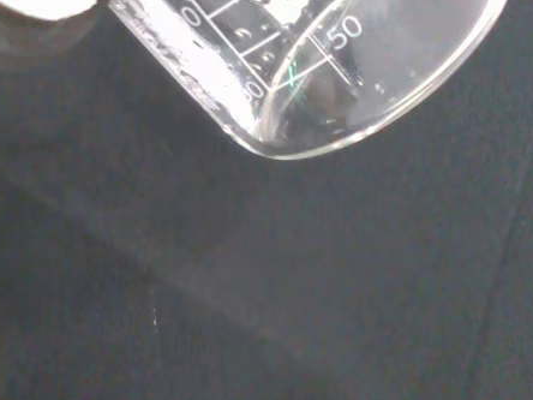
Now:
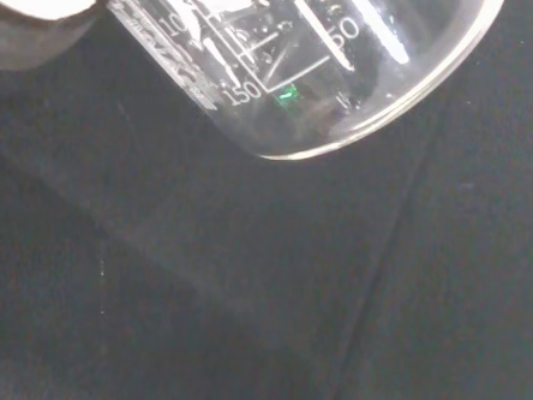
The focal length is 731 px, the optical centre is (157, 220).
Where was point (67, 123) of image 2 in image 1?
[105, 163]
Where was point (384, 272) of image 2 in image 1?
[493, 316]
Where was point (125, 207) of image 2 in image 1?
[175, 249]
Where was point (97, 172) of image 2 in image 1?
[141, 213]
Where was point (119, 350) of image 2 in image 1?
out of view
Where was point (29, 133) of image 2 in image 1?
[64, 176]
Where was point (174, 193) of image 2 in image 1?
[230, 234]
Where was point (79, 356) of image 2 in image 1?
out of view
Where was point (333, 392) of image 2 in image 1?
out of view
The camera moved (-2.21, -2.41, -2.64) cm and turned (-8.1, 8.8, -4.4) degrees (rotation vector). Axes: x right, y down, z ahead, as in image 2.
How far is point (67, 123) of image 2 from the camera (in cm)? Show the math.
In image 1: (105, 163)
Lens distortion: small
Corrected for the turn = (105, 163) rotated by (8.1, -8.8, 4.4) degrees = (-4, 46)
Disparity in y = 46 - 123 = -77 px
Pixels from centre = 46 - 220 = -174 px
Depth = (focal length × move down - pixels from centre × move ahead) / disparity = (731 × (-2.41) - (-174) × (-2.64)) / (-77) = (-1761.71 - 459.36) / (-77) = -2221.07 / (-77) = 28.8 cm
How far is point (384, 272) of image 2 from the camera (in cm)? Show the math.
In image 1: (493, 316)
Lens distortion: small
Corrected for the turn = (493, 316) rotated by (8.1, -8.8, 4.4) degrees = (359, 229)
Disparity in y = 229 - 272 = -43 px
Pixels from centre = 229 - 220 = 9 px
Depth = (focal length × move down - pixels from centre × move ahead) / disparity = (731 × (-2.41) - 9 × (-2.64)) / (-43) = (-1761.71 - (-23.76)) / (-43) = -1737.95 / (-43) = 40.4 cm
